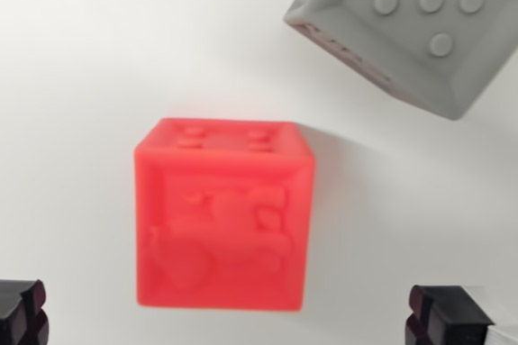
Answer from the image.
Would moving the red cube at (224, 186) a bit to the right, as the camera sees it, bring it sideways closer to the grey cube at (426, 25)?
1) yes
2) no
1)
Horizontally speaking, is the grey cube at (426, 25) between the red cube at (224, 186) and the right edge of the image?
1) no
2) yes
2)
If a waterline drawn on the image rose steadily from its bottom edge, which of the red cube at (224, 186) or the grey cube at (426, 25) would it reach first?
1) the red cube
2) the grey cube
1)
